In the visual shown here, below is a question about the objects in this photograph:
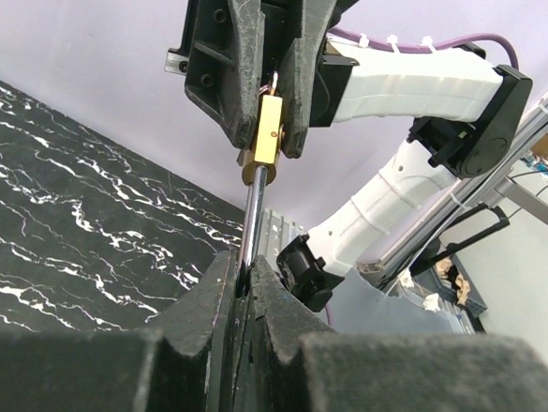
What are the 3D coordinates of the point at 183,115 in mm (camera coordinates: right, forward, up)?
(-174, 766, 171)

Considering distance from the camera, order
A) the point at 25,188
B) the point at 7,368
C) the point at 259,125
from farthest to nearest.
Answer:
the point at 25,188 > the point at 259,125 > the point at 7,368

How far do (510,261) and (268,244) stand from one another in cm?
267.9

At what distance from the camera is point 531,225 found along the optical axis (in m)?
2.878

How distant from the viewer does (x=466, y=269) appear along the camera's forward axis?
316.2 centimetres

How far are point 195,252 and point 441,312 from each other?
2.090ft

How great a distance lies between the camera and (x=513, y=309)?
8.756 feet

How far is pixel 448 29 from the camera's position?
0.684m

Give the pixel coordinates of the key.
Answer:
[255, 215]

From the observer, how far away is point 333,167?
820 mm

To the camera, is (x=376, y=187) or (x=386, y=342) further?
(x=376, y=187)

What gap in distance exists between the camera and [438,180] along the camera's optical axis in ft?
1.594

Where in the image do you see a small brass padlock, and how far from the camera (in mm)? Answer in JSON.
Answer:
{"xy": [269, 135], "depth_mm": 141}

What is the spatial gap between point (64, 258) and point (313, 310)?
13.42 inches

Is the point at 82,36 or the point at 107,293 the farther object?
the point at 82,36

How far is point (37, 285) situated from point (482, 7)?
76.5 cm

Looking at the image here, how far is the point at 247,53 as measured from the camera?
0.506 ft

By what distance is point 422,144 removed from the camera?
1.608 ft

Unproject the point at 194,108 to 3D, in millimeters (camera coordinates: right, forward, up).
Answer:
(-150, 757, 183)
